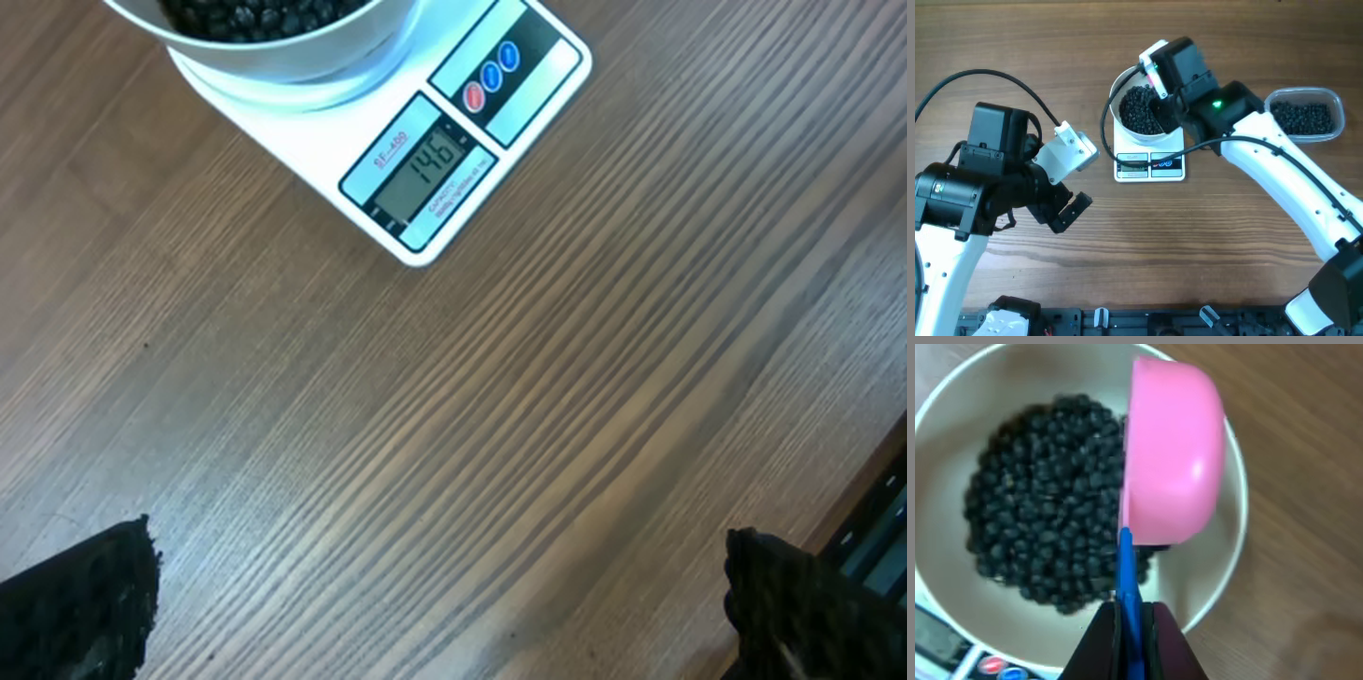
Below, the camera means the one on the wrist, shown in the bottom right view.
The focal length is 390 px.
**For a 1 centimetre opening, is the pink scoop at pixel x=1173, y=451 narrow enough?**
No.

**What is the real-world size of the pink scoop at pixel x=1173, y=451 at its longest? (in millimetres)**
64 millimetres.

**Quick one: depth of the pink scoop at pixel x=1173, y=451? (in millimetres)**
126 millimetres.

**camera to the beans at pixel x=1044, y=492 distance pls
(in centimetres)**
22.4 centimetres.

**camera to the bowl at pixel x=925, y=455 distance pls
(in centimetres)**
18.6 centimetres.

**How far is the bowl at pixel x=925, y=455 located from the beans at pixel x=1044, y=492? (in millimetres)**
65 millimetres.

